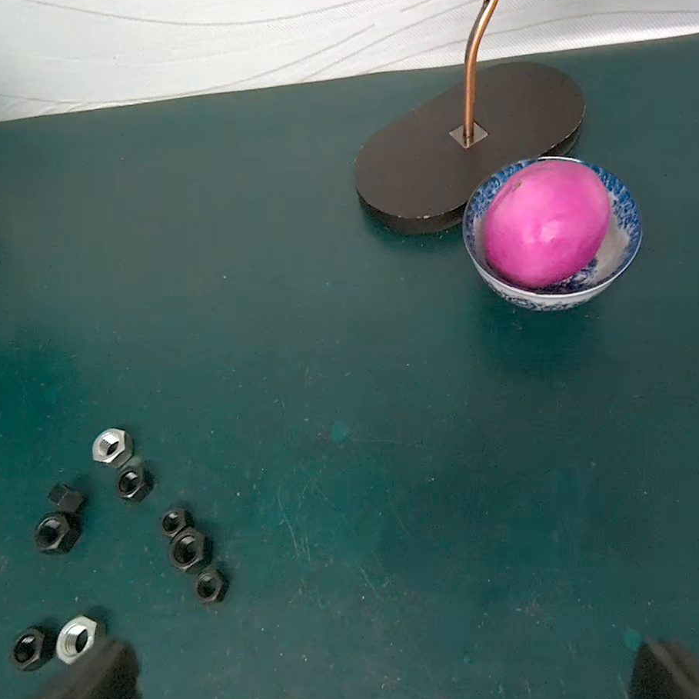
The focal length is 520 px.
Prompt: width of the magenta ball located at <546, 223> (cm)?
Response: about 8.0 cm

Prompt: Estimate the distance that separates the black nut located at <187, 547> and the silver nut located at <115, 444>. In cm, please.
Response: about 10.1 cm

Prompt: Report the depth value at the silver nut located at <115, 444>. In cm, please.
Response: about 38.5 cm

Prompt: What's the camera's distance to the magenta ball located at <546, 223> (cm)?
Response: about 33.4 cm

